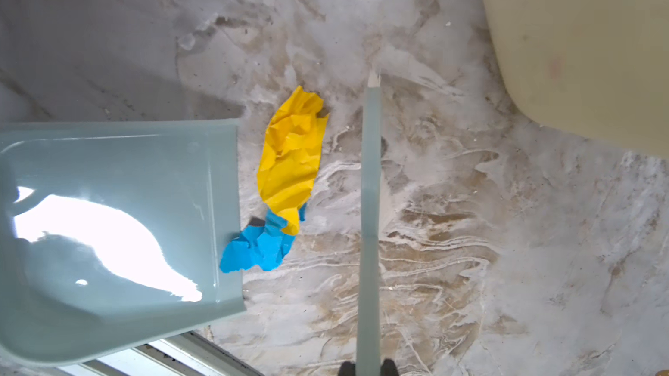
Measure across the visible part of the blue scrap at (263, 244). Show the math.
Real span ≈ 4.6 cm
Edges: (236, 270), (286, 224)
Span in the image = √((286 − 236)² + (270 − 224)²) = 68 px
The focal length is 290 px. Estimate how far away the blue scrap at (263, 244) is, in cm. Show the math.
Depth = focal length × real span ÷ span in the image = 290 × 4.6 ÷ 68 = 19.6 cm
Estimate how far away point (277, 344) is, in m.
0.24
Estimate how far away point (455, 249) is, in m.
0.26
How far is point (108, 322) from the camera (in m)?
0.18
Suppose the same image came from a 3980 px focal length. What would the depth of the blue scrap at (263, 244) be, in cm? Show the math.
Depth = focal length × real span ÷ span in the image = 3980 × 4.6 ÷ 68 = 269.2 cm
